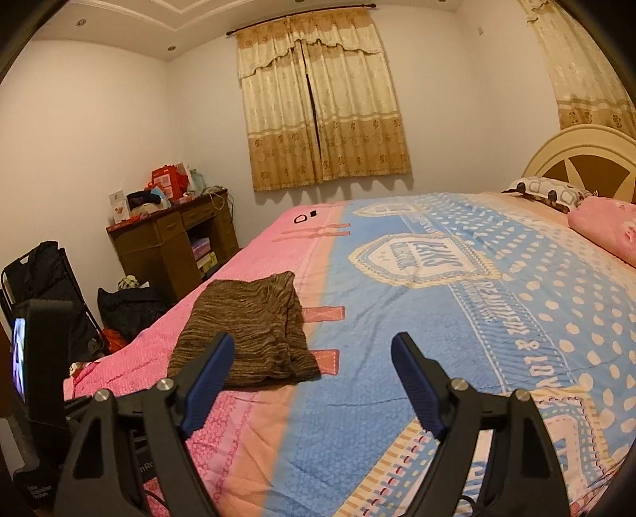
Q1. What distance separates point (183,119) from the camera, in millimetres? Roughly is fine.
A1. Relative to the camera, point (183,119) sits at a depth of 2024 mm.

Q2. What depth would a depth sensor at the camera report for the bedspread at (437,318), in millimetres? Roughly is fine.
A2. The depth of the bedspread at (437,318) is 335 mm.

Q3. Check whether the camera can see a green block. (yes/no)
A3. No.

